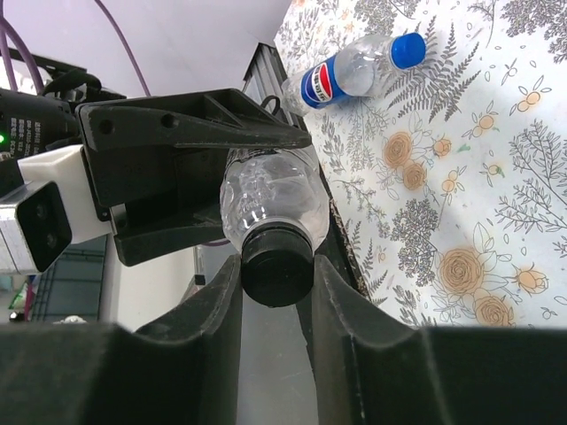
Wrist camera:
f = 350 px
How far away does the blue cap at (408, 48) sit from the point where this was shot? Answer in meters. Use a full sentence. Relative to the camera, the blue cap at (408, 48) sits at a depth of 0.326 m.
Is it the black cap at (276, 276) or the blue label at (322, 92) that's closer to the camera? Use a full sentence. Between the black cap at (276, 276) and the blue label at (322, 92), the one more in the foreground is the black cap.
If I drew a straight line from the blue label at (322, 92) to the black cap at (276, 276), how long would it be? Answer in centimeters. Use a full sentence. The real-world distance between the blue label at (322, 92) and the black cap at (276, 276) is approximately 34.6 cm.
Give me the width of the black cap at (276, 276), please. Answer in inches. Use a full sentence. The width of the black cap at (276, 276) is 1.1 in.
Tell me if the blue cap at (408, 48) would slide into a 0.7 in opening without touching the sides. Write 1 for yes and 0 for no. 0
